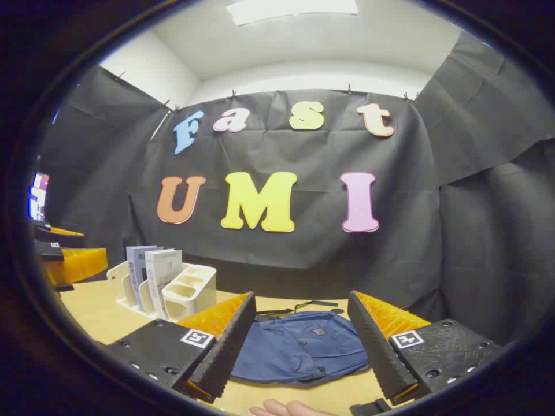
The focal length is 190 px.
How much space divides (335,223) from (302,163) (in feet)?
1.203

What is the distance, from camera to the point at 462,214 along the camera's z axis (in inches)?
18.63

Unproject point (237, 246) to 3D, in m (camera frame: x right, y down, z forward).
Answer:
(-0.183, 0.193, 0.840)

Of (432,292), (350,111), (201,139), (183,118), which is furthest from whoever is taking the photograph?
(183,118)

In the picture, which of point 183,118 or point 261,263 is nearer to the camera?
point 261,263

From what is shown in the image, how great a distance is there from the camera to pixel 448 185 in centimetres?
56.6

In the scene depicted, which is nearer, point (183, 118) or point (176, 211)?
point (176, 211)

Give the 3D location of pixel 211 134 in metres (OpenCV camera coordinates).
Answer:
(-0.423, -0.530, 1.078)

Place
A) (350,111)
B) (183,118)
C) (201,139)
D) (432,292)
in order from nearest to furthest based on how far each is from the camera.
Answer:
(432,292) < (350,111) < (201,139) < (183,118)

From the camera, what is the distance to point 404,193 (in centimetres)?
71.9

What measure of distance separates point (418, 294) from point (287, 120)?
1.234m

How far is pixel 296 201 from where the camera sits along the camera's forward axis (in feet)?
2.782

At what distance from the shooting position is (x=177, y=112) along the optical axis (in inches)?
50.33

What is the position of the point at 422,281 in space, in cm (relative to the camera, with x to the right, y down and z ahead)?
(62.8, 35.1, 59.3)

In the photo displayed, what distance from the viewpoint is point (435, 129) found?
0.627 m

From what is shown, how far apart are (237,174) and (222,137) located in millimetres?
336

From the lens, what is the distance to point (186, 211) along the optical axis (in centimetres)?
94.4

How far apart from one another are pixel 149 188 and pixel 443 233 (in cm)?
165.6

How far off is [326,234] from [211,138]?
931 mm

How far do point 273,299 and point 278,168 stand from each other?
699 millimetres

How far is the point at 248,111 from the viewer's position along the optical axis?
42.80 inches

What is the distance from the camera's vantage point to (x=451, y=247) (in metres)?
0.508
